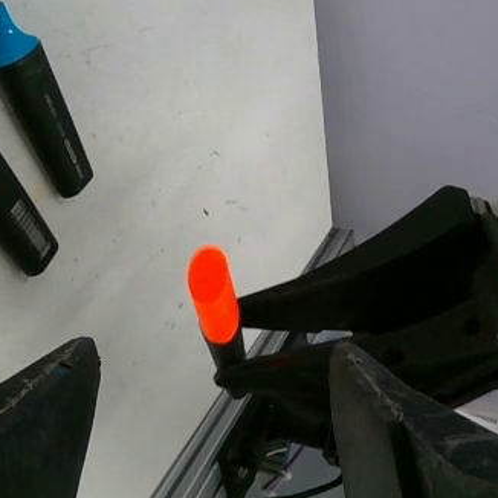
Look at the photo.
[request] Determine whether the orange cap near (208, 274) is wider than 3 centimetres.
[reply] No
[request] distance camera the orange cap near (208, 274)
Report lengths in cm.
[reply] 23.0 centimetres
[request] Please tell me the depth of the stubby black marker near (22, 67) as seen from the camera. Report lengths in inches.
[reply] 10.3 inches
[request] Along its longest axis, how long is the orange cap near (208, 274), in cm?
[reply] 4.1 centimetres
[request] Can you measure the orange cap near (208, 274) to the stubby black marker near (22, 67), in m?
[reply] 0.127 metres
